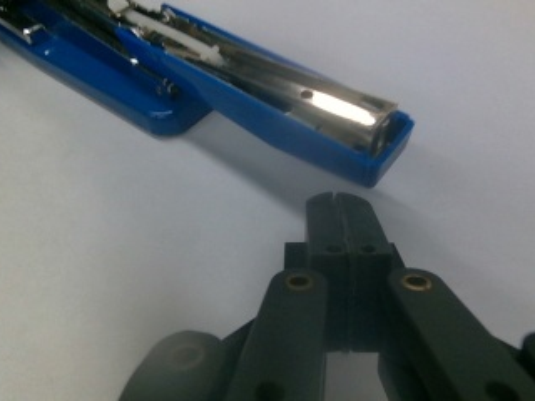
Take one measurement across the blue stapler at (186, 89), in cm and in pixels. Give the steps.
Physical size ≈ 4.5 cm
Edge pixels: (167, 134), (213, 26)
Size in pixels = √((213 - 167)² + (134 - 26)²) = 117 px
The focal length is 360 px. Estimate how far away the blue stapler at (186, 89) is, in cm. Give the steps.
Depth = focal length × physical size / size in pixels = 360 × 4.5 / 117 = 13.8 cm
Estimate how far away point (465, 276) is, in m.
0.119
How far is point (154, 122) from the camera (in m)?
0.143
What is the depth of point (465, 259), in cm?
12.2
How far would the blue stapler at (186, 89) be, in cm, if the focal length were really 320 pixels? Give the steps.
Depth = focal length × physical size / size in pixels = 320 × 4.5 / 117 = 12.3 cm
